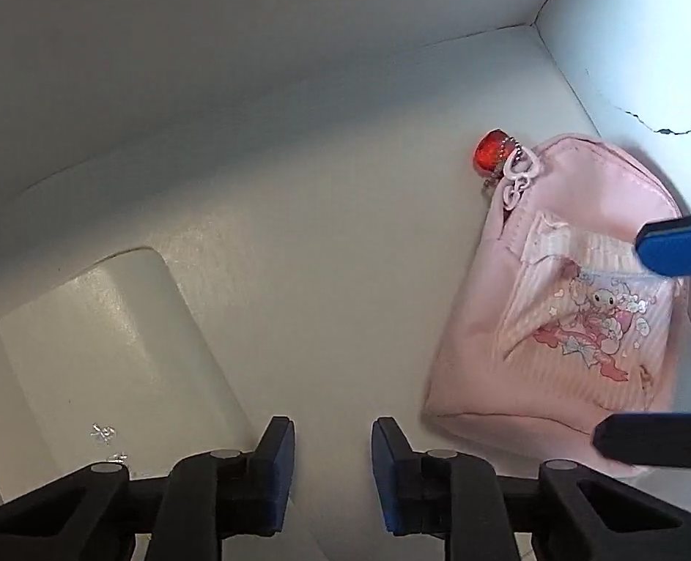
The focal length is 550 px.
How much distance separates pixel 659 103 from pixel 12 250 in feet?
0.846

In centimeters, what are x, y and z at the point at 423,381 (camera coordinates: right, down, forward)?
(2.8, 3.6, 19.2)

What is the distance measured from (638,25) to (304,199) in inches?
6.02

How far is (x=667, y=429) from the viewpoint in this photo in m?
0.099

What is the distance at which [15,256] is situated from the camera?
0.573 feet

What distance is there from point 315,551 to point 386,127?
6.36 inches

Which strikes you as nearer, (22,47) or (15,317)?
(22,47)

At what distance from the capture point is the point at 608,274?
17.3cm

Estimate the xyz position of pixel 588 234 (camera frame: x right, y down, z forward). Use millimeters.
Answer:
(86, -17, 180)

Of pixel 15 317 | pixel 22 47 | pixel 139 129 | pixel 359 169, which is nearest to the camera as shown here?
pixel 22 47

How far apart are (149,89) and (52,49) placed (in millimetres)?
45

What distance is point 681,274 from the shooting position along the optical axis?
0.128m

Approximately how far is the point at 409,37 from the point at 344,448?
163 millimetres

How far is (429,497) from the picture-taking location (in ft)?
0.335

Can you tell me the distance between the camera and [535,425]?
0.163 meters

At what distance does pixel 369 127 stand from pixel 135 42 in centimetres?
9.9

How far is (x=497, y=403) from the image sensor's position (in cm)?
16.3

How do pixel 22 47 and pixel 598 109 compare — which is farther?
pixel 598 109

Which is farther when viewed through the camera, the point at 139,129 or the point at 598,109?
the point at 598,109

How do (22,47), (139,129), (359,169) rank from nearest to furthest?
(22,47)
(139,129)
(359,169)

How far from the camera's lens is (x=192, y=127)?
7.75 inches

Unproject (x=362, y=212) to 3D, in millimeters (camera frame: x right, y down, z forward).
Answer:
(6, -25, 202)

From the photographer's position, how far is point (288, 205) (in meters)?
0.198
